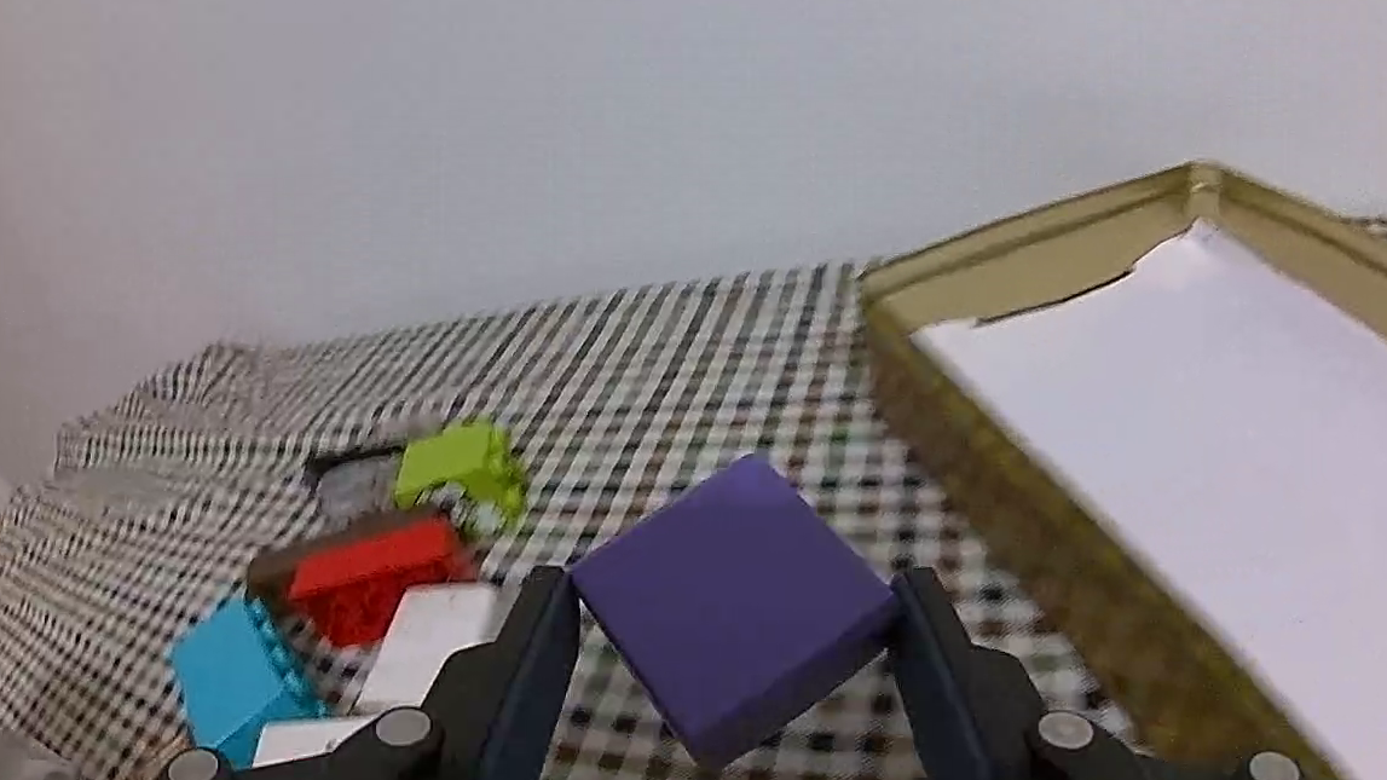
the purple block breadth = 3.7 cm
the purple block camera range = 10.7 cm
